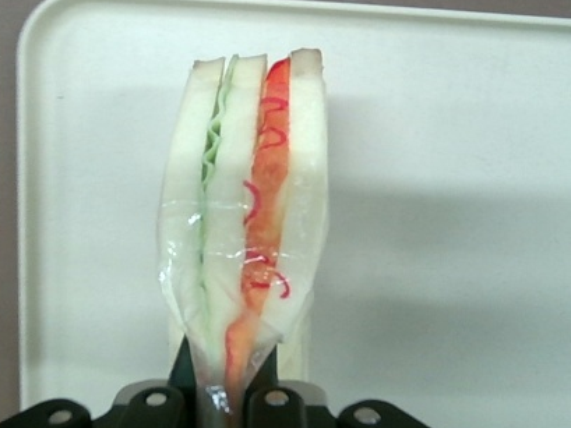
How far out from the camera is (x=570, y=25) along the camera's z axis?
251 millimetres

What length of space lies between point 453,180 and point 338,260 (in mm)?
69

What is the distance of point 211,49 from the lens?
257 millimetres

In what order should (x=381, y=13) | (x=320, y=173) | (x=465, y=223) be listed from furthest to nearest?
(x=465, y=223)
(x=381, y=13)
(x=320, y=173)

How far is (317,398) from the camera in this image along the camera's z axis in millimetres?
144

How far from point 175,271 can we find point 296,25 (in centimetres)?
15.3

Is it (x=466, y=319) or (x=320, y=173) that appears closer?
(x=320, y=173)

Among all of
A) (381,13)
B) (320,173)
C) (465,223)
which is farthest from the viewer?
(465,223)

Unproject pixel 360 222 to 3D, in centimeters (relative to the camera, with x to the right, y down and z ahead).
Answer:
(3.8, 0.4, 27.3)

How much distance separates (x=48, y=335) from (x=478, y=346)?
8.91 inches

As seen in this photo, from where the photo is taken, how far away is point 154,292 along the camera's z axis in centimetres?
28.2

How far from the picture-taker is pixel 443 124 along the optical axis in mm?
263

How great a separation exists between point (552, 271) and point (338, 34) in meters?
0.160

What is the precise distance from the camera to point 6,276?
28.6 cm

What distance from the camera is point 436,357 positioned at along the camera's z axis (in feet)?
0.945

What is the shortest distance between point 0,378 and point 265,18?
0.788ft

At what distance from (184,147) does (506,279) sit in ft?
0.616

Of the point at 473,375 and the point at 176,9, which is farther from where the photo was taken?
the point at 473,375

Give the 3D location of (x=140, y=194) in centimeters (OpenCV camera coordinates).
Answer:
(-7.3, -1.0, 27.2)

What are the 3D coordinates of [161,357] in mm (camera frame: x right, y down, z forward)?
(-66, 76, 290)

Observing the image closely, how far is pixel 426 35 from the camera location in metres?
0.255

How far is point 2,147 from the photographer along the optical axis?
27.2 cm
